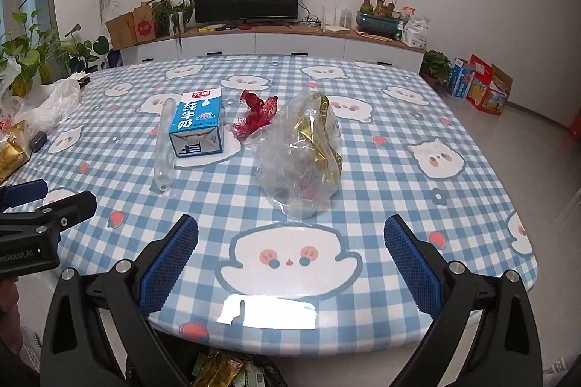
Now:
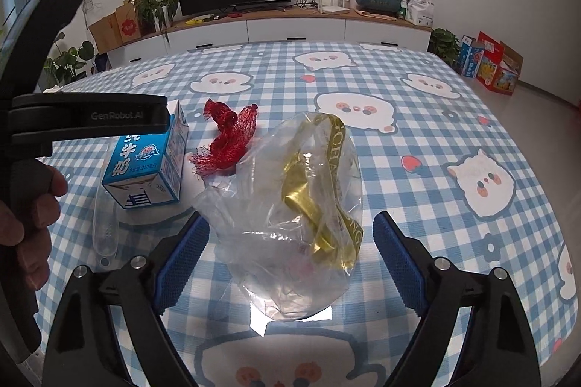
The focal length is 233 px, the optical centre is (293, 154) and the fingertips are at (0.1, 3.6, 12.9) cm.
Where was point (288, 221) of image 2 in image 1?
[300, 142]
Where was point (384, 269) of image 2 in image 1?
[357, 194]
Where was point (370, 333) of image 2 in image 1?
[349, 230]
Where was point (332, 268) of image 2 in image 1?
[325, 174]
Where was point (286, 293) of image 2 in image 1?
[297, 196]
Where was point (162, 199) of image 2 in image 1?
[211, 149]
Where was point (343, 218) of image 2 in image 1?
[331, 149]
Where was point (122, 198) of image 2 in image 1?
[179, 147]
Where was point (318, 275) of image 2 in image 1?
[317, 180]
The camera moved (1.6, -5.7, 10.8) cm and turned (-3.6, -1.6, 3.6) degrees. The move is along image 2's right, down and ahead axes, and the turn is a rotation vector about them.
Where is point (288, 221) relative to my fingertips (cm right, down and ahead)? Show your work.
Same point in image 1: (300, 142)
Lens distortion: small
With the camera's turn undone = (300, 142) rotated by (3.6, 1.6, -3.6) degrees = (305, 127)
Shift in y = 127 - 221 = -94 px
Pixels from centre = 127 - 154 = -27 px
Depth = (focal length × move down - pixels from centre × move ahead) / shift = (233 × (-5.7) - (-27) × 10.8) / (-94) = (-1328.1 - (-291.6)) / (-94) = -1036.5 / (-94) = 11.0 cm
Right of the camera = (x - centre x) × depth / focal length = (288 - 293) × 11.0 / 233 = -0.2 cm
Down from the camera = (y - centre y) × depth / focal length = (221 - 154) × 11.0 / 233 = 3.2 cm
From the fingertips = (right, down, depth) - fingertips = (-0.2, 3.2, 11.0) - (0.1, 3.6, 12.9) = (-0.3, -0.4, -1.9) cm
Would closing now pinch that exact spot? yes
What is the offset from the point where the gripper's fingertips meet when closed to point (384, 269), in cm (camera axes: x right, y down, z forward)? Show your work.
Same point in image 1: (357, 194)
Lens distortion: too large to triangulate
Depth by eye ≈ 14.2 cm
Right of the camera ≈ 6.4 cm
Down from the camera ≈ 8.2 cm
From the fingertips = (right, down, depth) - fingertips = (6.4, 8.2, 14.2) - (0.1, 3.6, 12.9) = (6.3, 4.6, 1.3) cm
Would closing now pinch that exact spot? no
